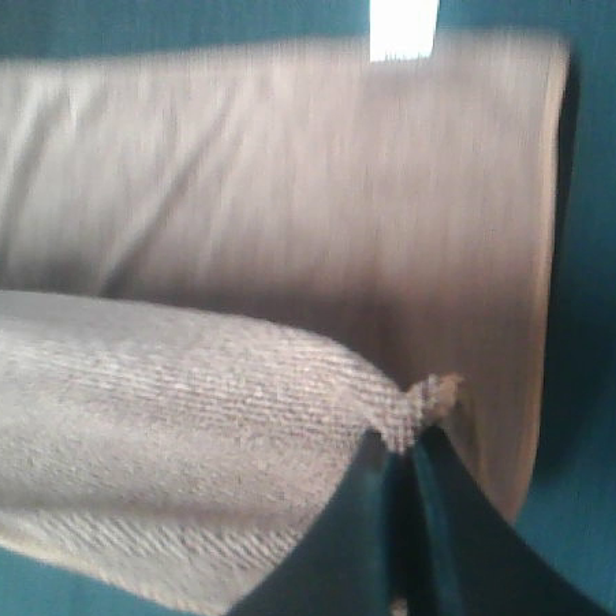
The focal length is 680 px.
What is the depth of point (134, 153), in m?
0.312
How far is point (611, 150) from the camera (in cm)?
22.3
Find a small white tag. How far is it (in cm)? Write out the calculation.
Pixel: (404, 26)
Edges: (369, 31), (435, 31)
Size in the image = 435 − 369 = 66 px
True size ≈ 2.6 cm
Depth = focal length × true size / size in the image = 680 × 2.6 / 66 = 26.8 cm
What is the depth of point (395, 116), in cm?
25.5
